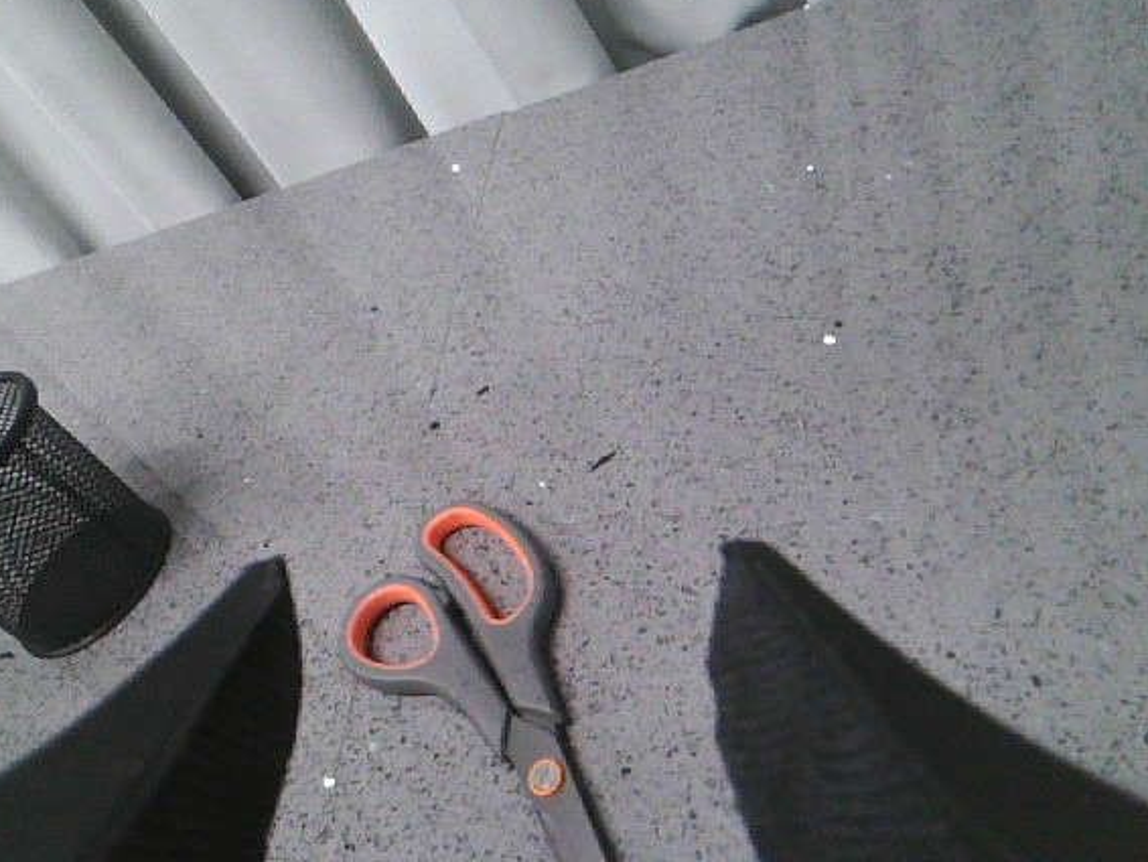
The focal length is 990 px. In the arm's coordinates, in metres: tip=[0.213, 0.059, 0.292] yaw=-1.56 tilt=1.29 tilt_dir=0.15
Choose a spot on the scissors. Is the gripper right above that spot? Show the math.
Scissors: at (485, 664)
Going straight down, the gripper lands: below the image
Offset right in the image ~ -0.092 m
Offset up in the image ~ 0.123 m
Image right, in the arm's axes = (cos(yaw), sin(yaw)) = (cos(-1.56), sin(-1.56)) = (0.011, -1.000)
Image up, in the arm's axes = (-sin(yaw), cos(yaw)) = (1.000, 0.011)
Move = offset right * image right + offset up * image up = -0.092 * (0.011, -1.000) + 0.123 * (1.000, 0.011) = (0.122, 0.093) m
Target = tip + move = (0.213, 0.059) + (0.122, 0.093) = (0.335, 0.152) m
Distance to move = sqrt(0.122**2 + 0.093**2) = 0.153 m
Lined up (within 0.02 m)? 0.153 >= 0.02, so no
